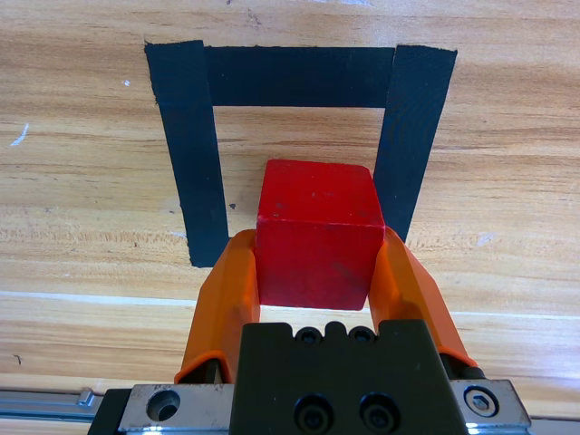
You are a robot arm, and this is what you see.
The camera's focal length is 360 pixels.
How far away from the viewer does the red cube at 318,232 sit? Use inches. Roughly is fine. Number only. 5
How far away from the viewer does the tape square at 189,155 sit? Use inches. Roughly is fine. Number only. 6
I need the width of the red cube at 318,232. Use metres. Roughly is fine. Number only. 0.04
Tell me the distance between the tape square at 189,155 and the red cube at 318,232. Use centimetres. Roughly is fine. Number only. 6
